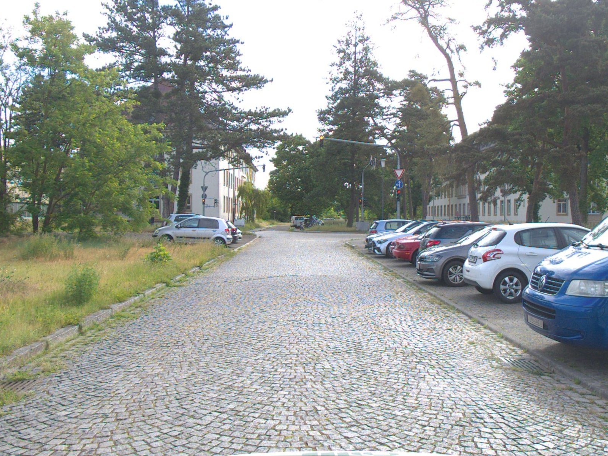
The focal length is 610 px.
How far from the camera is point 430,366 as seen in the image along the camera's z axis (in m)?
6.67

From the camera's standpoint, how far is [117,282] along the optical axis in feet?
41.2

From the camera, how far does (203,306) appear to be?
10845mm

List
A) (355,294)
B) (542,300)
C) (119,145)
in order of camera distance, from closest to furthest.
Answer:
(542,300) → (355,294) → (119,145)

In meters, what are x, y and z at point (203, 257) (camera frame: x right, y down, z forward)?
(-3.46, 0.95, 21.10)

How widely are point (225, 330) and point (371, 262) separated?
50.1ft

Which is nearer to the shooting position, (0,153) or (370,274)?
(370,274)

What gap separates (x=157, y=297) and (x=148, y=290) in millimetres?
498

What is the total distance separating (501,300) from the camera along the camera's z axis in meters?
12.3

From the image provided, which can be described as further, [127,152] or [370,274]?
[127,152]

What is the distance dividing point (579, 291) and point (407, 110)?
62.6 meters

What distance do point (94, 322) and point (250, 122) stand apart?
42.5 m

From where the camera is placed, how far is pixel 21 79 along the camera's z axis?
29358mm

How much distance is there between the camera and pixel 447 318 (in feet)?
32.5

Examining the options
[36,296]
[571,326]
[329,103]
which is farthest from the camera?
[329,103]

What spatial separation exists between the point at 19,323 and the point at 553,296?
22.0 ft

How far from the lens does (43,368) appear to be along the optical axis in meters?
6.89

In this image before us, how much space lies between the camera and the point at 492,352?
7531mm

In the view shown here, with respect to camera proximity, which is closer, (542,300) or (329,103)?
(542,300)

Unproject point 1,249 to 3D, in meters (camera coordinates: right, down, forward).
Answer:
(-11.44, 0.76, 23.51)

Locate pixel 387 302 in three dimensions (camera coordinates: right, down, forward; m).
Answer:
(1.55, 1.33, 11.41)

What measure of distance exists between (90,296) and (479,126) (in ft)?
80.9

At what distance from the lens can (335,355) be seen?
7032mm
